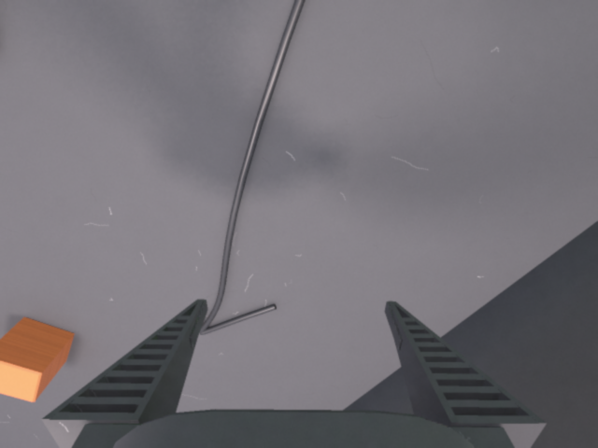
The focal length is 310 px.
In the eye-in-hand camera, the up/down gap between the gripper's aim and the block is 141 mm down.
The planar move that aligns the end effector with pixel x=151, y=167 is 104 mm to the left and 16 mm up.
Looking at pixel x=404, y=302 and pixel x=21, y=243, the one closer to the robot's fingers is pixel x=404, y=302.
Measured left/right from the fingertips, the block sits 227 mm to the left.
